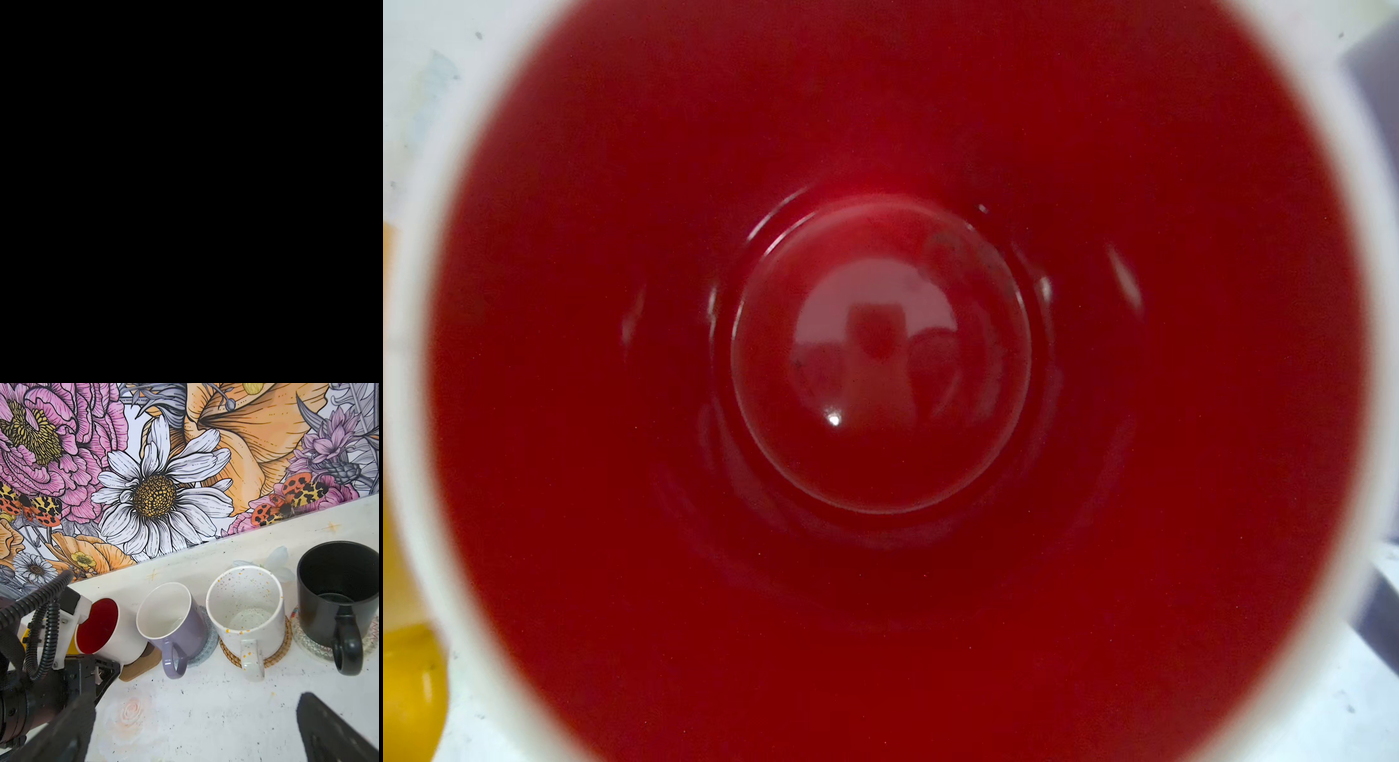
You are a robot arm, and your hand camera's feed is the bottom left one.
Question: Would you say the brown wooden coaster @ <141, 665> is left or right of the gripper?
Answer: Left

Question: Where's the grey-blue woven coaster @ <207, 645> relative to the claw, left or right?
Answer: Right

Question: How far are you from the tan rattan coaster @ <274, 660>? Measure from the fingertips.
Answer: 22.7 cm

